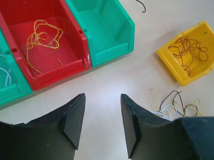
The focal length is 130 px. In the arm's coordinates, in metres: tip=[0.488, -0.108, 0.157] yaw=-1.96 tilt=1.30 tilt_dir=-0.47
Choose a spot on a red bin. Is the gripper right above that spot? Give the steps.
Red bin: pixel (66, 71)
Going straight down, the gripper lands at: (87, 114)
Gap right in the image ≈ -0.049 m
Gap up in the image ≈ 0.074 m
Image right, in the arm's axes = (cos(yaw), sin(yaw)) = (cos(-1.96), sin(-1.96)) = (-0.379, -0.925)
Image up, in the arm's axes = (-sin(yaw), cos(yaw)) = (0.925, -0.379)
Move = gap right · image right + gap up · image up = -0.049 · (-0.379, -0.925) + 0.074 · (0.925, -0.379) = (0.087, 0.017) m
Goal = tip + move = (0.488, -0.108) + (0.087, 0.017) = (0.575, -0.091) m
Length of the move = √(0.087² + 0.017²) = 0.089 m
Lined up (within 0.02 m)? 0.089 ≥ 0.02, so no
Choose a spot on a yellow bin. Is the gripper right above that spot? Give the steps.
Yellow bin: pixel (168, 65)
Going straight down, the gripper lands at: (87, 114)
Gap right in the image ≈ 0.204 m
Gap up in the image ≈ 0.131 m
Image right, in the arm's axes = (cos(yaw), sin(yaw)) = (cos(-1.96), sin(-1.96)) = (-0.379, -0.925)
Image up, in the arm's axes = (-sin(yaw), cos(yaw)) = (0.925, -0.379)
Move = gap right · image right + gap up · image up = 0.204 · (-0.379, -0.925) + 0.131 · (0.925, -0.379) = (0.044, -0.238) m
Goal = tip + move = (0.488, -0.108) + (0.044, -0.238) = (0.532, -0.346) m
Length of the move = √(0.044² + (-0.238)²) = 0.242 m
Lined up (within 0.02 m)? 0.242 ≥ 0.02, so no
